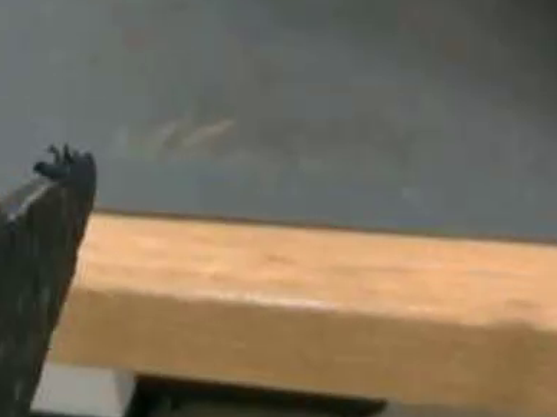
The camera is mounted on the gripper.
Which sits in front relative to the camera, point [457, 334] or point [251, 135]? Point [457, 334] is nearer.
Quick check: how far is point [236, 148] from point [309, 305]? 7.5 cm
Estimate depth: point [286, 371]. 19.4 cm or so.
